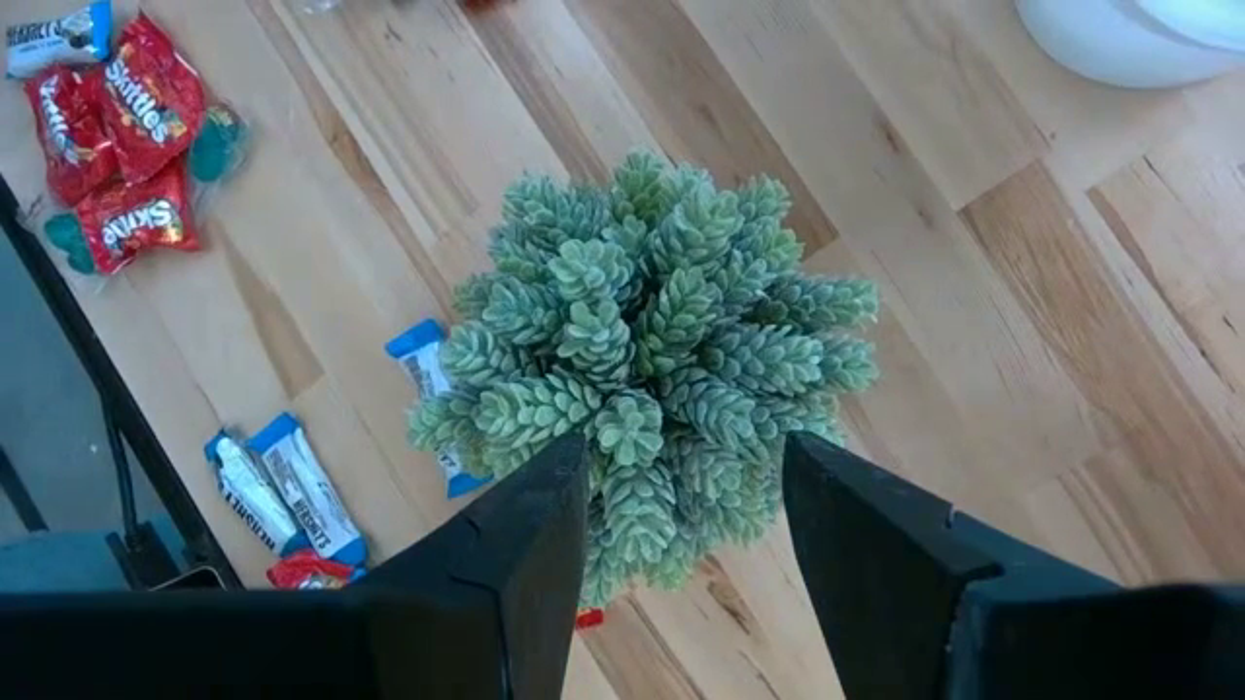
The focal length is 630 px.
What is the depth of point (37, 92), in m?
0.373
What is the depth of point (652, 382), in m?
0.186
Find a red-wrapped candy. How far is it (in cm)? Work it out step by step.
Pixel: (80, 154)
Endpoints: (48, 69), (89, 191)
Size in the image = √((89 - 48)² + (191 - 69)²) = 129 px
Real size ≈ 7.4 cm
Depth = focal length × real size / size in the image = 630 × 7.4 / 129 = 36.1 cm
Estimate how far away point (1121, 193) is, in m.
0.254
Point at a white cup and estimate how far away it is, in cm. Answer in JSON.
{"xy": [1131, 41], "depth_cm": 20.4}
